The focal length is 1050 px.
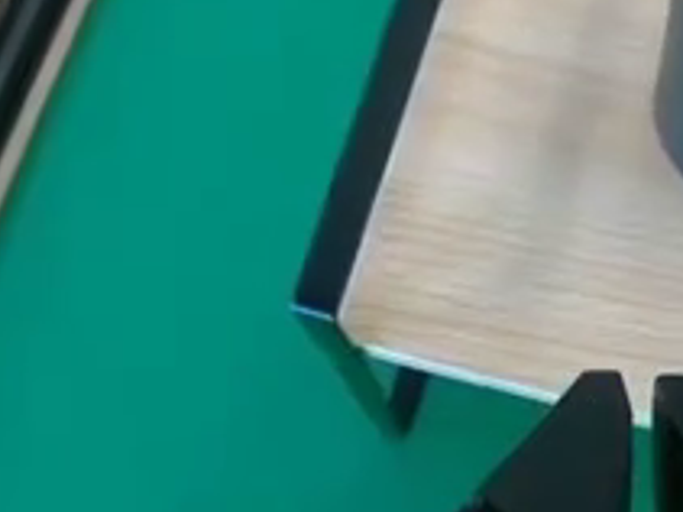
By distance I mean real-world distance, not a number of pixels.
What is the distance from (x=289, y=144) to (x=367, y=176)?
20.8cm

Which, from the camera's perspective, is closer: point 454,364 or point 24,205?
point 454,364

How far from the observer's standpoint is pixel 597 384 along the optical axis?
0.318 ft

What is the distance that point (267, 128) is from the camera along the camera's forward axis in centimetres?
45.7

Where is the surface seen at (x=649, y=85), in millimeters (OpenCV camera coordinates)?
(84, -47, 277)

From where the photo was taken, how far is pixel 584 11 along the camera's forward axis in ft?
0.938

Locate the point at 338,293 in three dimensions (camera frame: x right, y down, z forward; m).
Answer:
(0.000, 0.008, 0.241)

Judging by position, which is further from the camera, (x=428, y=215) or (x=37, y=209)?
(x=37, y=209)

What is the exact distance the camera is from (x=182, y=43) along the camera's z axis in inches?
18.68

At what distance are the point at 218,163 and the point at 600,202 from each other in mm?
221

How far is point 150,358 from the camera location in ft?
1.427

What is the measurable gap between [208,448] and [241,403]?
2.1cm

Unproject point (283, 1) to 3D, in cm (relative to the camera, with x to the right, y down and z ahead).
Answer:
(-2.3, -11.2, 47.4)

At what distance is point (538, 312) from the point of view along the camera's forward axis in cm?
26.3

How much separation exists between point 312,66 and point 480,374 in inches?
9.19

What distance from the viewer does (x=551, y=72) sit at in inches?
11.10

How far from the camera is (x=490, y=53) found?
28.6cm

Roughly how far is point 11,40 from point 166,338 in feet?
0.478

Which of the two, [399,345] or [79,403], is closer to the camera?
[399,345]

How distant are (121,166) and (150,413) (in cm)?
10.5

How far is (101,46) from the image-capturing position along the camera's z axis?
1.574 feet
